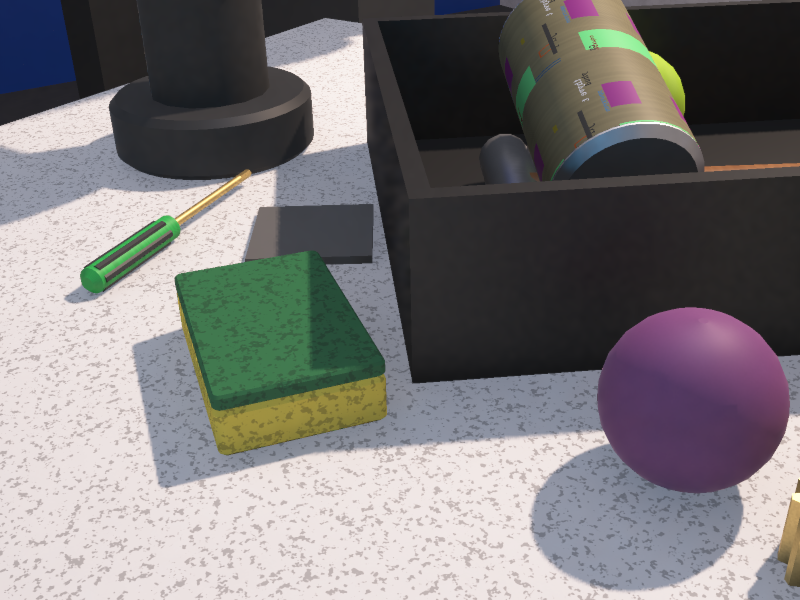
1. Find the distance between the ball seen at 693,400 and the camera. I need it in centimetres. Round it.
26 cm
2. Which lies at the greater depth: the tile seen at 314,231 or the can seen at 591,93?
The tile
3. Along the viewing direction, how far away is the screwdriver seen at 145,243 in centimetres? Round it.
43 cm
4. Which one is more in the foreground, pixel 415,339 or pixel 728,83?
Pixel 415,339
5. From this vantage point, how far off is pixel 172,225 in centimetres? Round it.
45 cm
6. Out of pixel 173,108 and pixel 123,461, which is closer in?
Pixel 123,461
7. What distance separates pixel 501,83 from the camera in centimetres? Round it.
56 cm
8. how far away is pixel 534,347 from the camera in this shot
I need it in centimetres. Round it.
35 cm
